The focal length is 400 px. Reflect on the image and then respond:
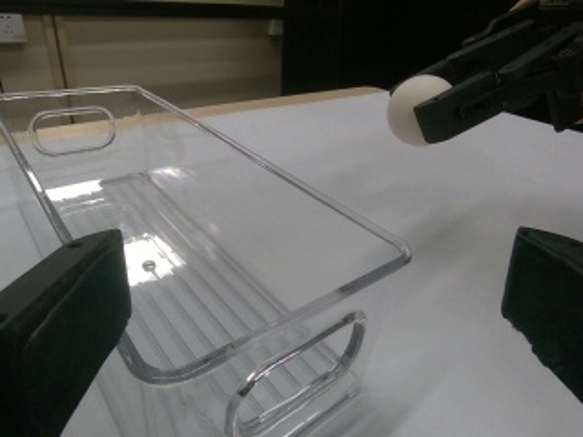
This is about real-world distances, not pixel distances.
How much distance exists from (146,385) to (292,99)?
621 mm

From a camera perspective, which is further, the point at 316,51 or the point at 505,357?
the point at 316,51

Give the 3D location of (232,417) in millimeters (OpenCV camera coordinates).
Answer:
(-17, 56, 110)

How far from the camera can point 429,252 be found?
0.910 feet

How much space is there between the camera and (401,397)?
17.7 cm

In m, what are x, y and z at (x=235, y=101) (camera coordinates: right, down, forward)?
(-0.255, -0.533, 1.786)

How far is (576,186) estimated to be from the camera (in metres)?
0.405

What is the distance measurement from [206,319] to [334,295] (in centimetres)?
10.6

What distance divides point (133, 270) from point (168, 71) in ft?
4.880

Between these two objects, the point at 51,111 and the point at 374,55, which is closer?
the point at 51,111

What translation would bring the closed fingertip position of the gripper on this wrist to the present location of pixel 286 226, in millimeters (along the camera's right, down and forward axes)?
(-7, -3, 82)

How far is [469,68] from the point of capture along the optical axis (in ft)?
0.830

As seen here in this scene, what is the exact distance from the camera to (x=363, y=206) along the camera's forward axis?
1.060 ft

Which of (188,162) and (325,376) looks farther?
(188,162)

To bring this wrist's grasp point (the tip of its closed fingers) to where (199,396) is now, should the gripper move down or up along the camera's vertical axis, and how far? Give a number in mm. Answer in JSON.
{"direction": "down", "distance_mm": 38}

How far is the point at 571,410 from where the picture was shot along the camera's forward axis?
0.180 metres

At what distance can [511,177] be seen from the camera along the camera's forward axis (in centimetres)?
40.9

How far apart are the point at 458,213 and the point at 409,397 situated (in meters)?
0.194

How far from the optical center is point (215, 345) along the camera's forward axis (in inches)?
7.42

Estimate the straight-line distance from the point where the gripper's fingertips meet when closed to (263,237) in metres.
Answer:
0.105

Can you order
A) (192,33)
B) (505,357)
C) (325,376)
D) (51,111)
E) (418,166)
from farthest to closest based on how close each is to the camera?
(192,33) > (418,166) > (51,111) > (505,357) > (325,376)

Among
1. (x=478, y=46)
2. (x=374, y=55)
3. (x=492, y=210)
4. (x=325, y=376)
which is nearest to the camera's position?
(x=325, y=376)

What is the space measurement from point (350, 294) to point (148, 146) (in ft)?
0.789

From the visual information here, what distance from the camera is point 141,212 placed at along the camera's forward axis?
0.913ft

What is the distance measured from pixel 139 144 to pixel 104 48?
1.279m

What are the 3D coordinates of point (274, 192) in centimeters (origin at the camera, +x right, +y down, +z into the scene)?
(-0.9, -1.3, 19.5)

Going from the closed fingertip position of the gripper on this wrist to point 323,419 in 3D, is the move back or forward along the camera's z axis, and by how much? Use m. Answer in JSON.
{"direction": "forward", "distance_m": 0.048}
